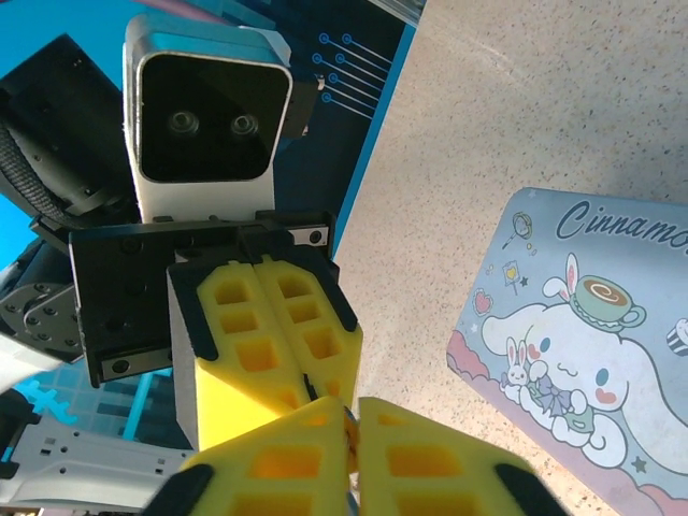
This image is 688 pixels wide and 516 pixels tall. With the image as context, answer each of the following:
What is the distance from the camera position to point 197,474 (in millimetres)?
61

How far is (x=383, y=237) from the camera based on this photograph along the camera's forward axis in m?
0.60

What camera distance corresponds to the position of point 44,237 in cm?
20.4

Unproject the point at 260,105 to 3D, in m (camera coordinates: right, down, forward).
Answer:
(-0.026, -0.048, 0.127)

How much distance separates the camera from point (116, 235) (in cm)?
13.2

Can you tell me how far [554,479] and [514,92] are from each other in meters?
0.35

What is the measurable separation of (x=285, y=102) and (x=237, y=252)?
0.172 feet

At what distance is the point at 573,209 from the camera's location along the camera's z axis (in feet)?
0.75

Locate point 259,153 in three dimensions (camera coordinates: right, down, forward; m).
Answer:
(-0.029, -0.037, 0.142)

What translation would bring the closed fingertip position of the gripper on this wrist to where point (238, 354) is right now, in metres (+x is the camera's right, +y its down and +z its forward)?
(-0.030, -0.010, 0.020)

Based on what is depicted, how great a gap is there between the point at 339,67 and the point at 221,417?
0.77 metres

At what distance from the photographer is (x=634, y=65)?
0.31 m

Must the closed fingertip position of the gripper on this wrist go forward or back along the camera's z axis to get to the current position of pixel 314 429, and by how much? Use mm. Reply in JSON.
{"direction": "back", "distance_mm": 18}

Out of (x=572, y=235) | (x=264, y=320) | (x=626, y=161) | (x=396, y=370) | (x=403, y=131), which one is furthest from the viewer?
(x=403, y=131)

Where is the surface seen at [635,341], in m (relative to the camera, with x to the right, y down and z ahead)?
(0.126, 0.034, 0.180)

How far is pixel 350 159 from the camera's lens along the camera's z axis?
0.81 meters

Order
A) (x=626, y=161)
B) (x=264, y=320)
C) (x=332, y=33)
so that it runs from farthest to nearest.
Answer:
(x=332, y=33), (x=626, y=161), (x=264, y=320)

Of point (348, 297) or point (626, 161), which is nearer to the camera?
point (626, 161)

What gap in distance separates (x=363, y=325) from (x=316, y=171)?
1.128ft

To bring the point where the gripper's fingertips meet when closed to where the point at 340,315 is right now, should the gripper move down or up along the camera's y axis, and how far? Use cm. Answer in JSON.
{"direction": "up", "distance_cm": 1.8}

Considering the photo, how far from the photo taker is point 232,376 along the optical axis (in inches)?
4.17

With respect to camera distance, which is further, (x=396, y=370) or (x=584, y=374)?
(x=396, y=370)

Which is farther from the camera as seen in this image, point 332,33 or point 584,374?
point 332,33

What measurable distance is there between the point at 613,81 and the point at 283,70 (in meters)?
0.31

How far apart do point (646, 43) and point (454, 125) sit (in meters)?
0.23

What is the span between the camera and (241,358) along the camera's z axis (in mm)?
114

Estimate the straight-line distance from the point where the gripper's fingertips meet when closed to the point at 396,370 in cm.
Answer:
39.3
